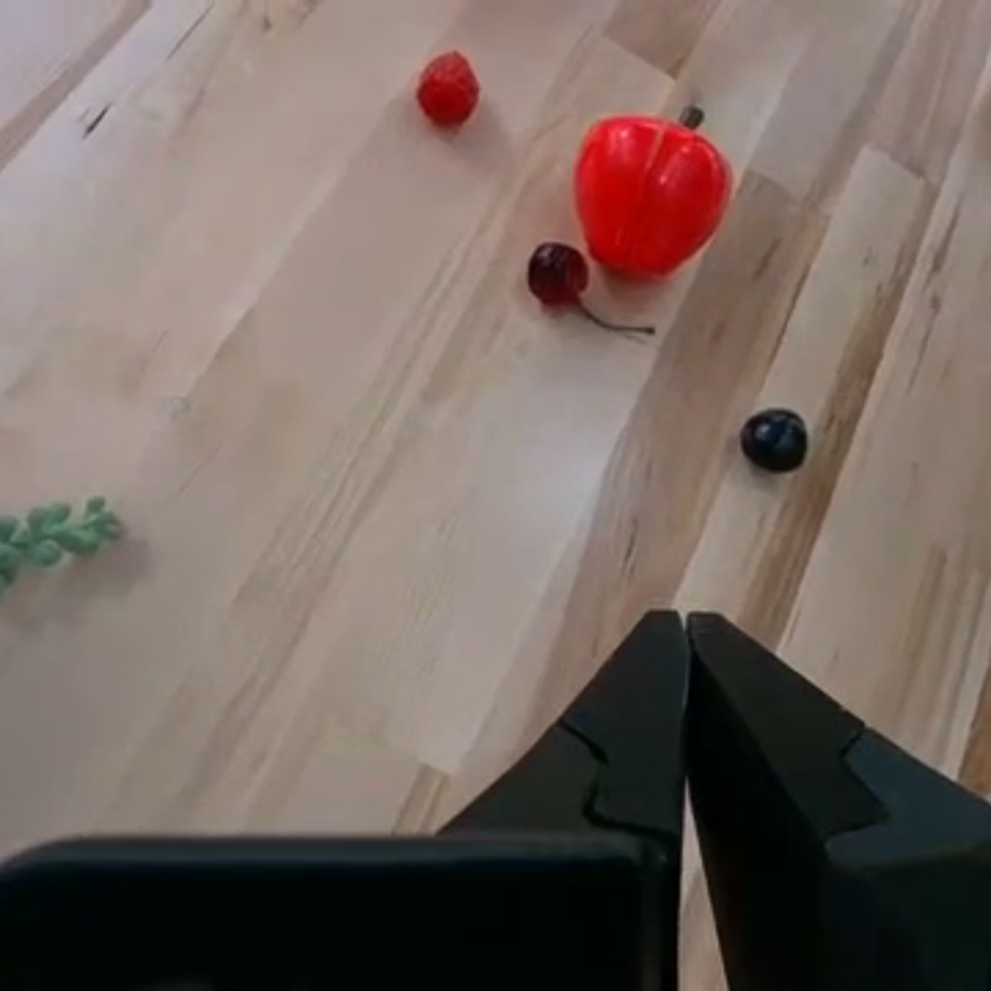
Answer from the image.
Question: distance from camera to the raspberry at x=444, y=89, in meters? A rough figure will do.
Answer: 0.33 meters

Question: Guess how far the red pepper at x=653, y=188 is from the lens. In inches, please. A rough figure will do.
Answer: 12 inches

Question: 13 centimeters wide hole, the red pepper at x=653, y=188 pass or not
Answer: Yes

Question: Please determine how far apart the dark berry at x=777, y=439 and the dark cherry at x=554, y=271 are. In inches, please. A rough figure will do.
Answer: 4 inches

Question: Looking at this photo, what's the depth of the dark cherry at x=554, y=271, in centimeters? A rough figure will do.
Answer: 32 centimeters

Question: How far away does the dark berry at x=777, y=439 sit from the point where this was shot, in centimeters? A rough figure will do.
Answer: 33 centimeters

